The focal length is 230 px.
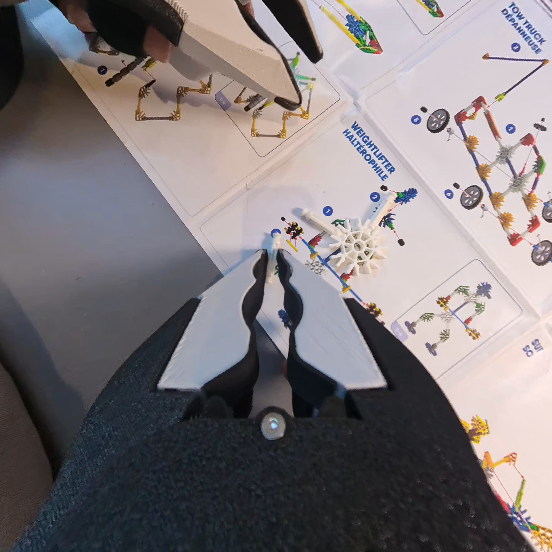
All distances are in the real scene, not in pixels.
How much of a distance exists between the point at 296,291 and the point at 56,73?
9.00 inches

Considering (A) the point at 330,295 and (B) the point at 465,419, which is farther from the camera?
(B) the point at 465,419

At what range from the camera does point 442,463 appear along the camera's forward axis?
49 millimetres

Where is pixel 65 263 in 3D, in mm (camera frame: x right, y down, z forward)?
(-140, -8, 153)

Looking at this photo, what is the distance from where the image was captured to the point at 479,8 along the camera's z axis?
0.164 metres

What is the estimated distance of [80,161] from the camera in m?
0.158

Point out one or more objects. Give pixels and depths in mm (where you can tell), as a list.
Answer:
- instruction sheet (328, 167): 159 mm
- white snowflake connector (357, 246): 156 mm
- printed paper sheet (191, 167): 158 mm
- short white plastic rod (273, 256)

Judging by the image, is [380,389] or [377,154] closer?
[380,389]

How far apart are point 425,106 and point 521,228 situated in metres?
0.105

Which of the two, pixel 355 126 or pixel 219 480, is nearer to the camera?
pixel 219 480

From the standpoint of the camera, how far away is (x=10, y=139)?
15.9 cm

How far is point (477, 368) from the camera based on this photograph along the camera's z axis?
149mm

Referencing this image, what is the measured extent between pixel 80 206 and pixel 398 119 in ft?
0.740

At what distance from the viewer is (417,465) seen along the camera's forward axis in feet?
0.150

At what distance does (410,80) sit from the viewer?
0.162 m

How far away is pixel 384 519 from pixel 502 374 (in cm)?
16.8

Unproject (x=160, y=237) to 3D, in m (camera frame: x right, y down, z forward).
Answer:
(-0.077, -0.026, 0.155)

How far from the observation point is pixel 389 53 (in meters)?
0.163
